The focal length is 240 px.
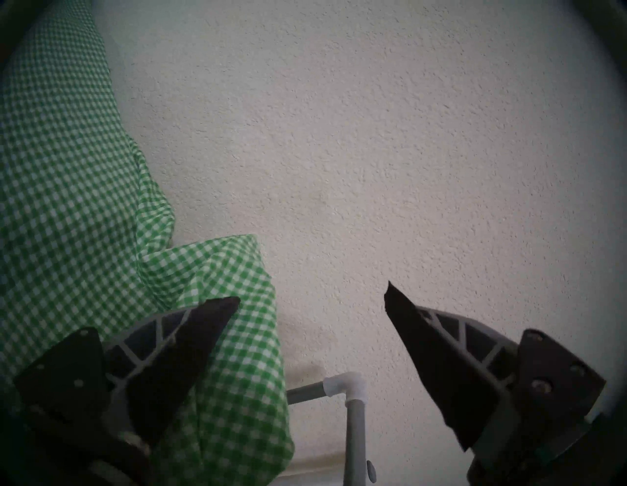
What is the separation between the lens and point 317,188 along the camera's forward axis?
0.670 feet

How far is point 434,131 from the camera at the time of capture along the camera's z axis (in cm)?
18.4

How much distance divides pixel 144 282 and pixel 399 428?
30.6 cm

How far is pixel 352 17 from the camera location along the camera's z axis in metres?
0.17

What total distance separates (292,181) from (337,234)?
0.06m

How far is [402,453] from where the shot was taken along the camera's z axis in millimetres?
255

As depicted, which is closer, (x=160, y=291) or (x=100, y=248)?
(x=100, y=248)

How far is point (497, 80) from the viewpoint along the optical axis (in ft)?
0.55

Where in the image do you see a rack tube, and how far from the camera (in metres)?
(352,423), 0.147 metres

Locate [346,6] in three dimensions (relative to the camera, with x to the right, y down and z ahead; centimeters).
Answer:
(3.1, -19.6, 16.8)

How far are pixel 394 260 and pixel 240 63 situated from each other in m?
0.22

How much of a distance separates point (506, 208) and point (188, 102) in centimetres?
30.1

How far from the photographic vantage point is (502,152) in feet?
0.59

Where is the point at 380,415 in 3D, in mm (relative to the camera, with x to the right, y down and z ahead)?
(79, 199, 245)

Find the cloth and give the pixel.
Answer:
[67,203]

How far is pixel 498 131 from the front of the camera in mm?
176

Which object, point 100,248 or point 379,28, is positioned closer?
point 100,248

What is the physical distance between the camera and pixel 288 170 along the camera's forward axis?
0.20 metres

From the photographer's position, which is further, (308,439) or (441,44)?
(308,439)
